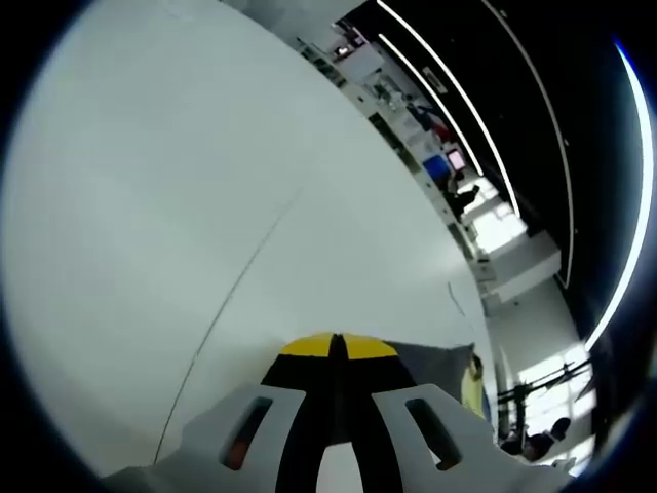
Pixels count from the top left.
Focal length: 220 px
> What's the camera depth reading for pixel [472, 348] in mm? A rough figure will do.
378
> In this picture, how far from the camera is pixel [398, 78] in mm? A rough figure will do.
4677
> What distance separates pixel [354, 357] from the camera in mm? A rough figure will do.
84
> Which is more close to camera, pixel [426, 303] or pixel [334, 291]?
pixel [334, 291]
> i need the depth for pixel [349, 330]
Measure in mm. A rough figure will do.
167
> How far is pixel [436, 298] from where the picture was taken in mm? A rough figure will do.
381
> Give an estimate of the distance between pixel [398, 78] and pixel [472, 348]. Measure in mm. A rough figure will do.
6596
